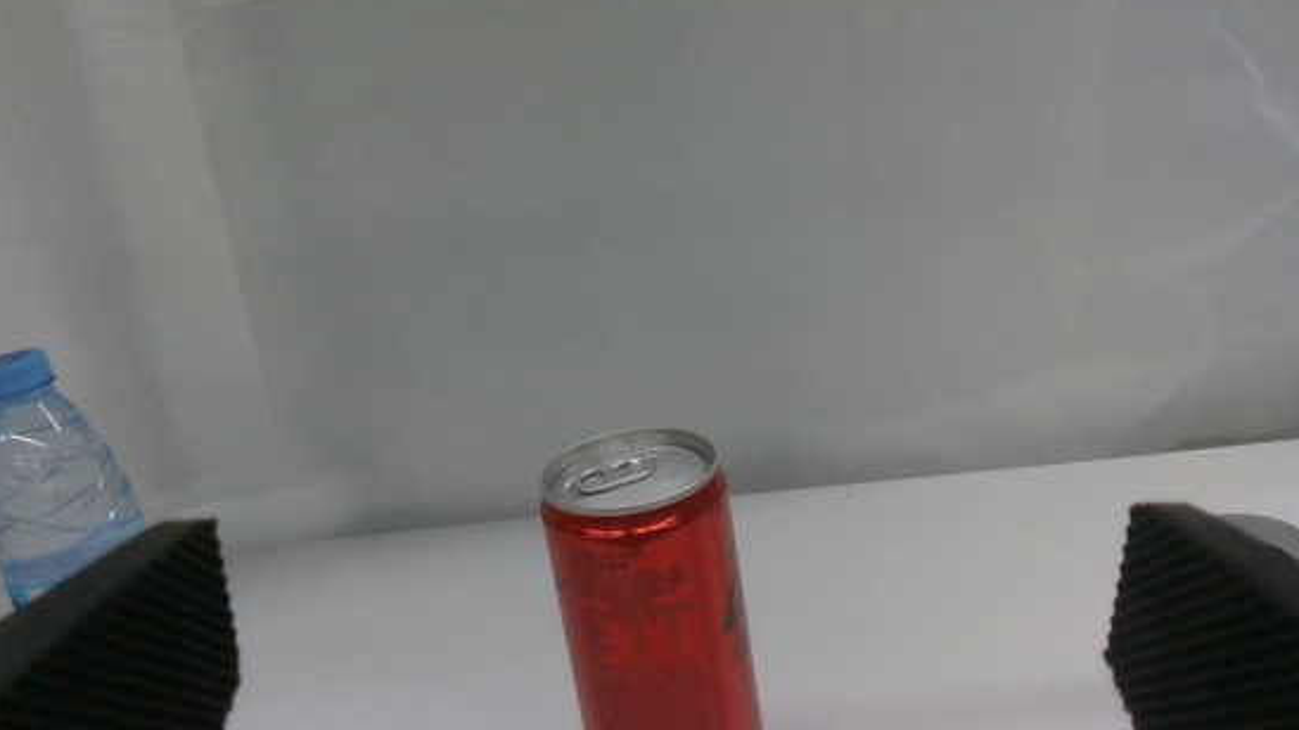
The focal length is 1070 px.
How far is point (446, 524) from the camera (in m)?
0.65
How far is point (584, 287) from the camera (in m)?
0.59
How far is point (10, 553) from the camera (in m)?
0.50
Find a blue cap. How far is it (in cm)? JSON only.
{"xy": [13, 373], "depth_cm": 49.8}
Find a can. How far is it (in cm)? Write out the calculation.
Location: (634, 484)
Endpoints: (561, 598), (739, 573)
Span in pixels = √((739 - 561)² + (598 - 573)²) = 180 px
Actual span ≈ 5.1 cm
Depth = focal length × actual span / span in pixels = 1070 × 5.1 / 180 = 30.3 cm
